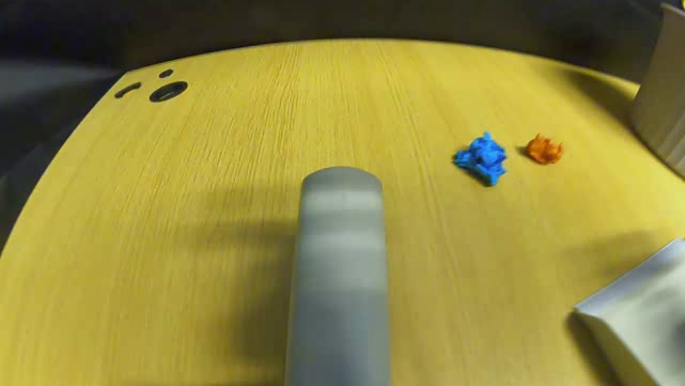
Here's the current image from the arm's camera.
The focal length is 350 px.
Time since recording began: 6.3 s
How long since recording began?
6.3 seconds
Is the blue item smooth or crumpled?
The blue item is crumpled.
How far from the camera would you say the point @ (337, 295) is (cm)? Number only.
11.8
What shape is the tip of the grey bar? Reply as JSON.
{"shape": "rounded"}
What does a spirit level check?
It checks whether a surface is level or plumb.
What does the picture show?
A yellow wood-grain tabletop with a grey rounded bar reaching in from the bottom, two small crumpled pieces, one blue and one orange, and pale objects at the right edge.
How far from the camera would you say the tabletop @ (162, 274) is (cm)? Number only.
21.4
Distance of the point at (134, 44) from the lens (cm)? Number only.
44.5
